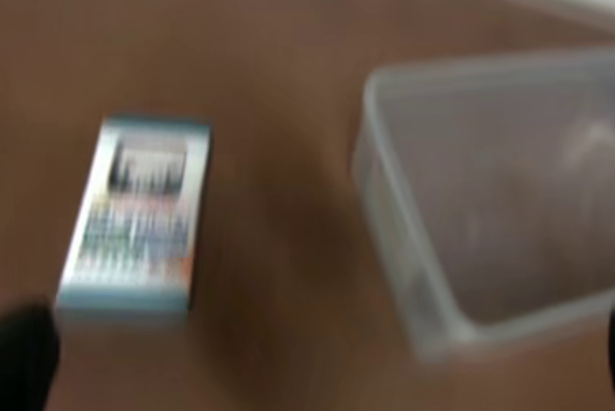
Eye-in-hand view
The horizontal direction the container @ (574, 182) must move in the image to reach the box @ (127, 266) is left.
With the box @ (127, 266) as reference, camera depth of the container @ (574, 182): farther.
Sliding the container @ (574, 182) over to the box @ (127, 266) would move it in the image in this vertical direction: down.
